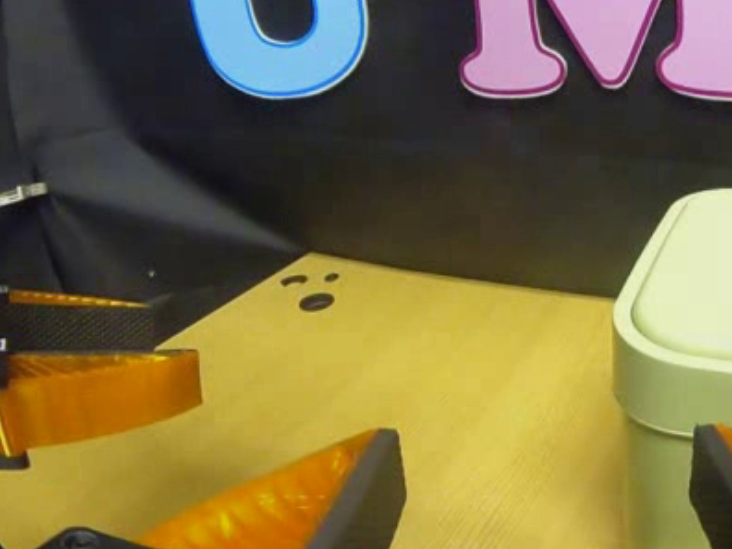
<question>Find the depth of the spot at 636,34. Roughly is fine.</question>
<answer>44 cm or so.</answer>
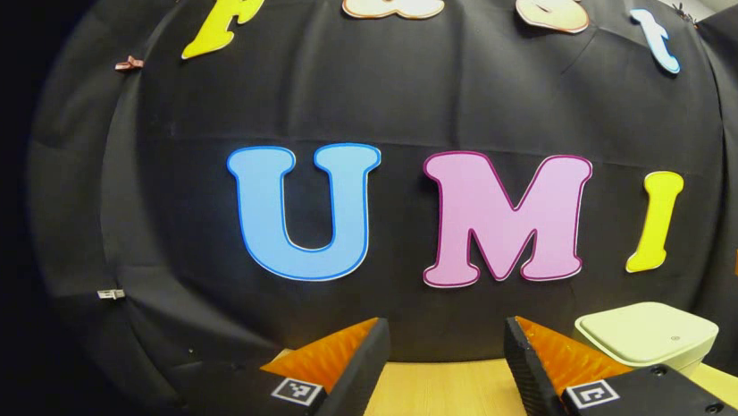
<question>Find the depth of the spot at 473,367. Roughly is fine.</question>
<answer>58 cm or so.</answer>
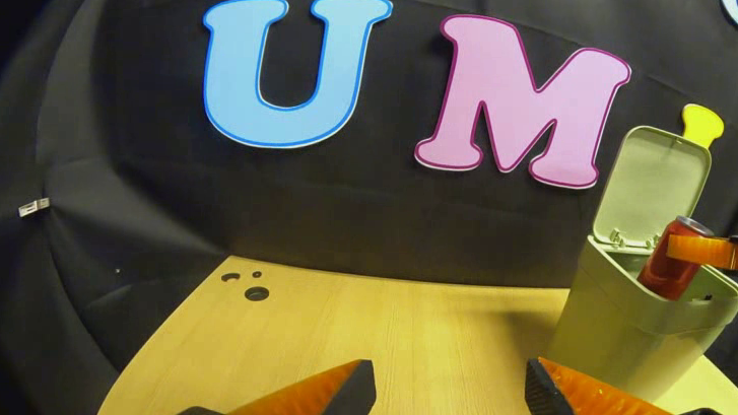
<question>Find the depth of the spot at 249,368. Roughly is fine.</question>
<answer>43 cm or so.</answer>
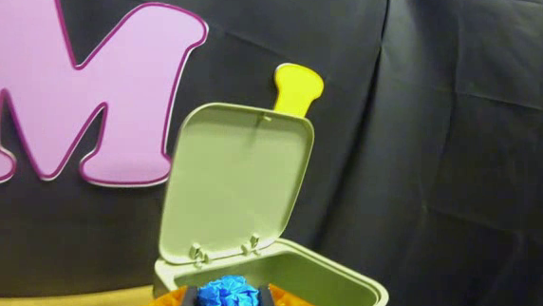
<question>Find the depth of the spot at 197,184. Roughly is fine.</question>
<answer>30 cm or so.</answer>
